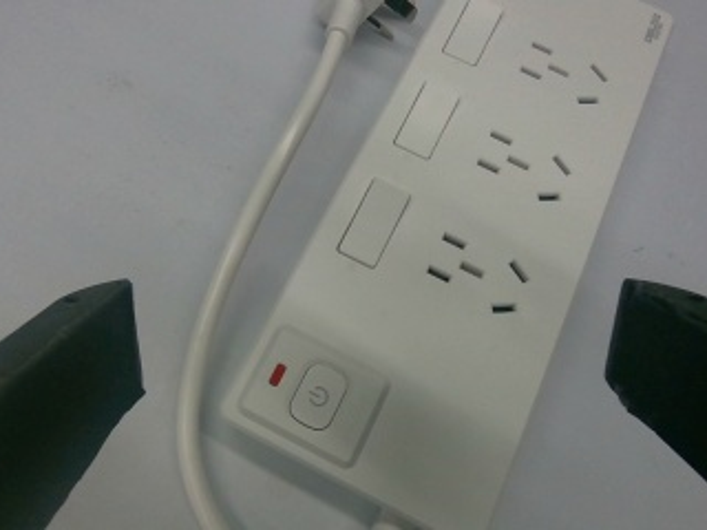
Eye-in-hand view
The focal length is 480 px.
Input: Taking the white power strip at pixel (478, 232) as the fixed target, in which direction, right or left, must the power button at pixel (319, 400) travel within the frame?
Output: right
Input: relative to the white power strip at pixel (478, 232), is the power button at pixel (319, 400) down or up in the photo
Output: down
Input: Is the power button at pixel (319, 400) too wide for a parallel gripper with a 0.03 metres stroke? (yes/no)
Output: no
